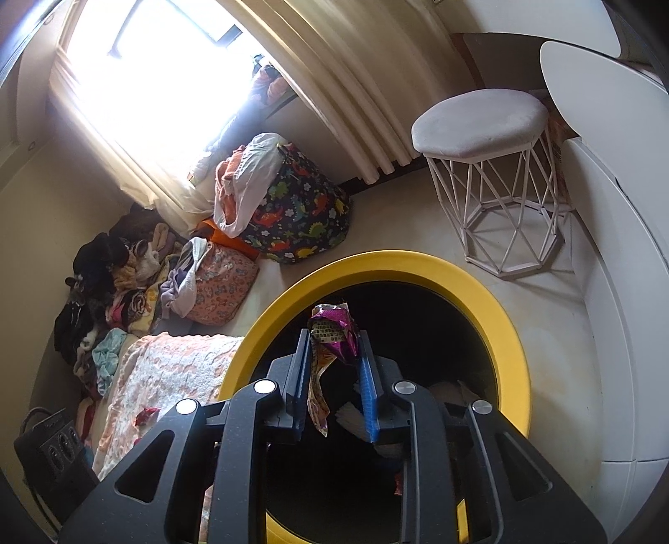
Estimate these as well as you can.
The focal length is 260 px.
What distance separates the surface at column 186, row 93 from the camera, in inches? around 55.5 in
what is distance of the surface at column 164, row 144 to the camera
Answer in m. around 1.378 m
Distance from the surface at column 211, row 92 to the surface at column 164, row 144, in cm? around 51.7 cm
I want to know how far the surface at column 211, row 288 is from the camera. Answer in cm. around 133.5 cm
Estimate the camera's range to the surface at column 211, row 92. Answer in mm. around 1396 mm
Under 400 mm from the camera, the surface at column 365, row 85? no
